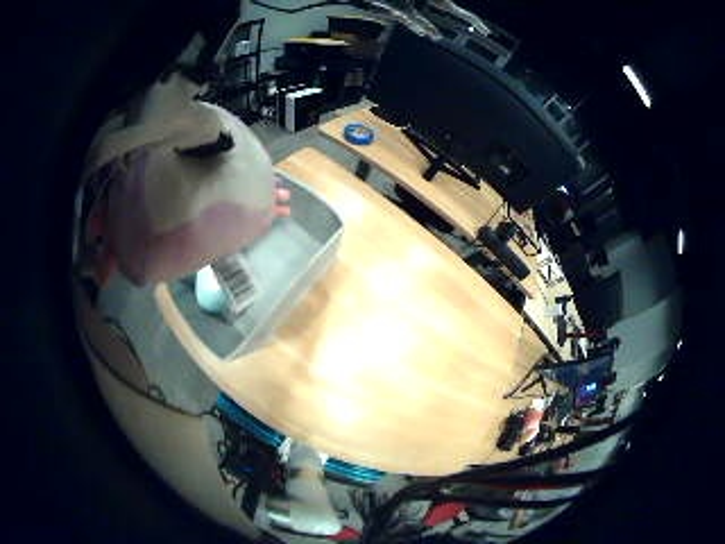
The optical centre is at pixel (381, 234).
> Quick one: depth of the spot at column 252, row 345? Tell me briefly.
The depth is 9.6in.
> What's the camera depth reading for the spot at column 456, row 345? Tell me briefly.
18.8in.
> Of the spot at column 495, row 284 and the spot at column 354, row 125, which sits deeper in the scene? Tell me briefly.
That would be the spot at column 495, row 284.
